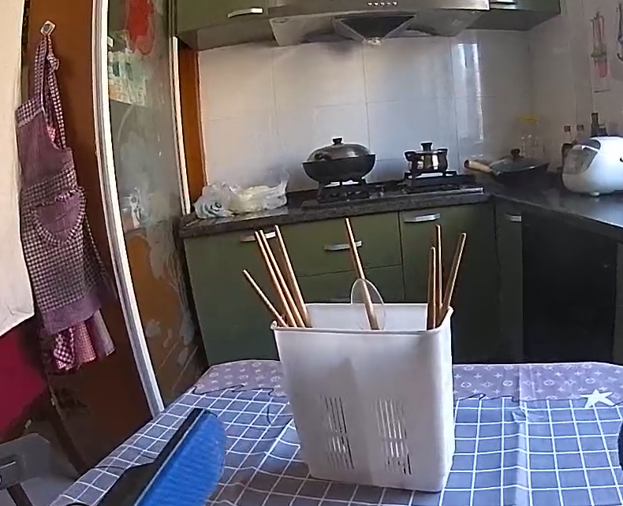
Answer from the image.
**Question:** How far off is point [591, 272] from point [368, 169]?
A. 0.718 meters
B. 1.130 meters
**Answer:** B

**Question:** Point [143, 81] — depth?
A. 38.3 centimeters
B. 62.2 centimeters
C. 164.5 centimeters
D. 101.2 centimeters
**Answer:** C

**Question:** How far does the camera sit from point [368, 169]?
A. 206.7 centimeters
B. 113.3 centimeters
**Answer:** A

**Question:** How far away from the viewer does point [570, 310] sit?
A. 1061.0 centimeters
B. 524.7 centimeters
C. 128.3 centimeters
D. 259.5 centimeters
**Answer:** C

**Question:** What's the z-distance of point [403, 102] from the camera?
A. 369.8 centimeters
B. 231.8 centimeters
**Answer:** B

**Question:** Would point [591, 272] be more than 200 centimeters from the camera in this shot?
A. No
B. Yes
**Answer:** A

